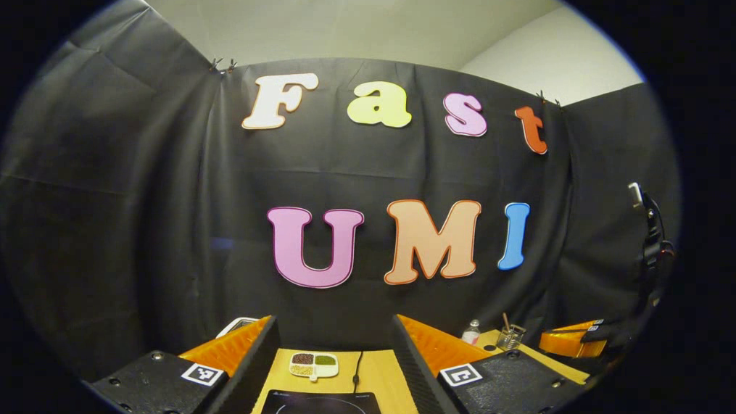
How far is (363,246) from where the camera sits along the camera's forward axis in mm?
727

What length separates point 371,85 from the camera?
769 mm

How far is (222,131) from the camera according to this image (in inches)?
28.07

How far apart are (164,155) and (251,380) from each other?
799 millimetres

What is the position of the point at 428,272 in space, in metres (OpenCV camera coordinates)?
(0.207, 0.248, 0.735)

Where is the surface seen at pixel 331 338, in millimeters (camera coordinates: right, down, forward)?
(-116, 545, 715)

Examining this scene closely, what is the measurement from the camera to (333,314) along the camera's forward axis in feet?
2.365

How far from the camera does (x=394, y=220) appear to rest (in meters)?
0.730

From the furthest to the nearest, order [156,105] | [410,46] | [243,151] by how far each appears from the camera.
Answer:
[410,46] → [243,151] → [156,105]

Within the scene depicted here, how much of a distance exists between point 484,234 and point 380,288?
0.426 metres

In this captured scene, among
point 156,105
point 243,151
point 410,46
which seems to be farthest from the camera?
point 410,46

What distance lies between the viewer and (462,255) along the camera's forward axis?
2.442ft

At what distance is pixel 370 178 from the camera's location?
735mm

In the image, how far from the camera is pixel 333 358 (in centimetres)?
61.5

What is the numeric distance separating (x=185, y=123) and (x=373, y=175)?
725 millimetres

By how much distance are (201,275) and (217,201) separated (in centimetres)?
31.6

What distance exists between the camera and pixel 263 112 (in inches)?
28.93

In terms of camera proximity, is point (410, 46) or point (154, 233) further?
point (410, 46)

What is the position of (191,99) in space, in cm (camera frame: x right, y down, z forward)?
(-65.4, -48.5, 60.7)

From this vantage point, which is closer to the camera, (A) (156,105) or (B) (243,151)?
(A) (156,105)

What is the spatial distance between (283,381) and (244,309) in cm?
35.0

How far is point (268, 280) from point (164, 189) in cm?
50.6
